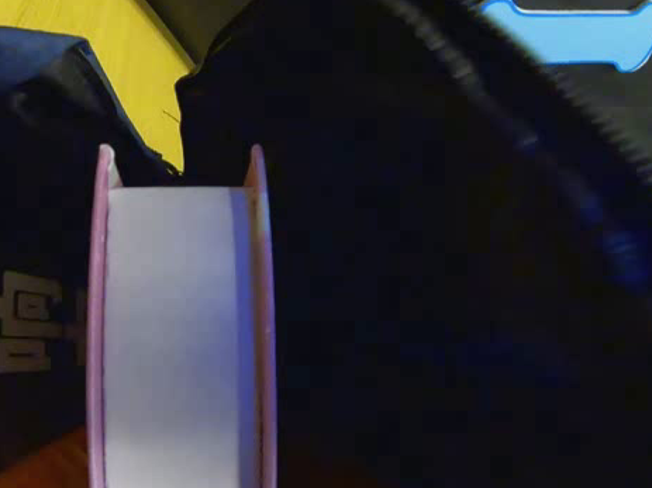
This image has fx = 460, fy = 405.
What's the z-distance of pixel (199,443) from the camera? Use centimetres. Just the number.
7.3
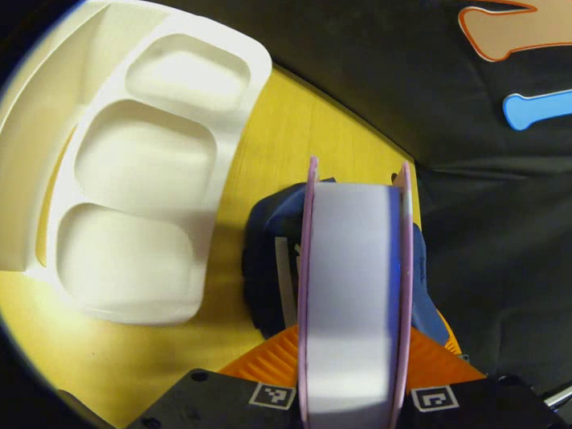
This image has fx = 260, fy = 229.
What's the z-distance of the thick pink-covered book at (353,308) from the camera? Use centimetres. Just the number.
8.2
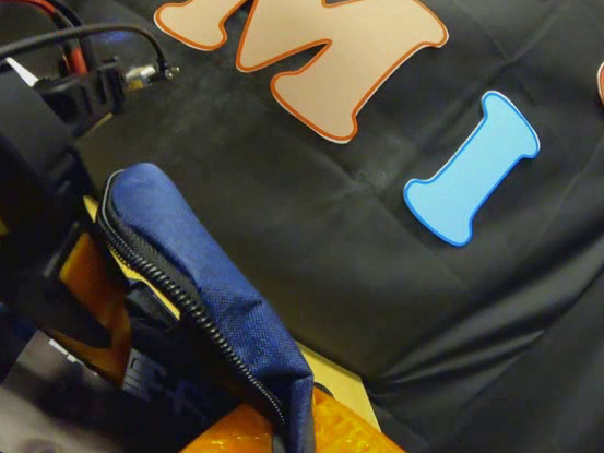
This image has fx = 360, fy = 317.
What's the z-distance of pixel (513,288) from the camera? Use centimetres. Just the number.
62.6
